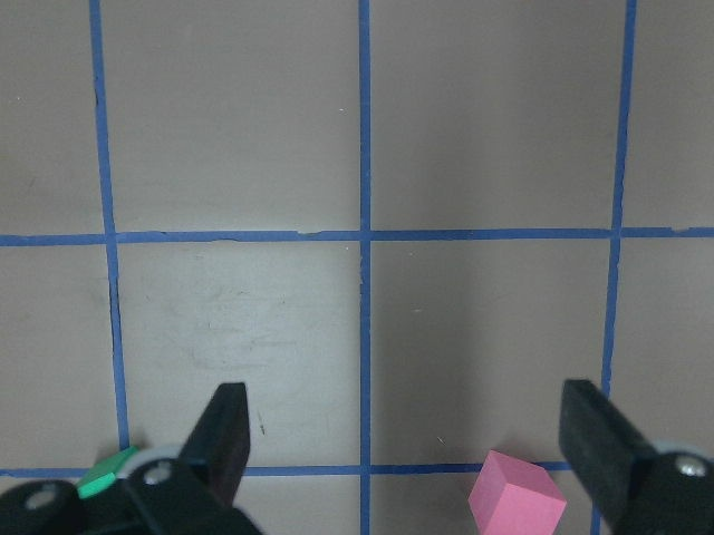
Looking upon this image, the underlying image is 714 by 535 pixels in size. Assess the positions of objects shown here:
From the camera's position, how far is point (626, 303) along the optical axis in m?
0.508

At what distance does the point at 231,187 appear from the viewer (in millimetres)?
483

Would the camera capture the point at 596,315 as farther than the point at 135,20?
Yes

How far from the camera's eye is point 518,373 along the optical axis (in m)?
0.515

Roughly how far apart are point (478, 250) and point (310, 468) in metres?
0.273

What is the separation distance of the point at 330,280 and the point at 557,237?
219 mm

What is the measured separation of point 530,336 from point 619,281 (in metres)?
0.100

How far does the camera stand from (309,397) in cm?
51.3

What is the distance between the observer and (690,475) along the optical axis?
0.095 metres

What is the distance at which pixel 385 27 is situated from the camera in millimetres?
466

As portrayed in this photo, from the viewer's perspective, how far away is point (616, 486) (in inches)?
4.38

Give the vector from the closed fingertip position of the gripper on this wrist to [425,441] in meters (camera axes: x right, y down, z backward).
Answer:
(0.048, 0.138, -0.363)

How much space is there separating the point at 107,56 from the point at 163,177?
116 millimetres

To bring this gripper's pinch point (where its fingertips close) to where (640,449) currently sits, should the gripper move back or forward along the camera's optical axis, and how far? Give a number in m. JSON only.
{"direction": "back", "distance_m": 0.052}

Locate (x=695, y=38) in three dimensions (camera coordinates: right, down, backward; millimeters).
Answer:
(301, -208, -474)

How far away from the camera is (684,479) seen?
0.094m

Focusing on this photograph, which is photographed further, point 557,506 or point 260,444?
point 260,444

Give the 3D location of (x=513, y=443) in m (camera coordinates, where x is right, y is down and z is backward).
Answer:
(0.149, 0.179, -0.525)

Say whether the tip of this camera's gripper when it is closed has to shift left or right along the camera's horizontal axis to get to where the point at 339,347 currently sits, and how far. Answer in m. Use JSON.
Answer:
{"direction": "left", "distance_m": 0.037}

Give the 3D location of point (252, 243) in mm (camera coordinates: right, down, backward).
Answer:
(-106, -21, -490)

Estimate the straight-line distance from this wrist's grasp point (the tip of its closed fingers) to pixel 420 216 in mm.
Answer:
344

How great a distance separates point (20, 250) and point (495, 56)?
47.4cm

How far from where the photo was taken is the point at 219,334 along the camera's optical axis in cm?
50.2

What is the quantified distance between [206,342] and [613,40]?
47.0 cm

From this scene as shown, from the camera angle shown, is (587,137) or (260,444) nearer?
(587,137)
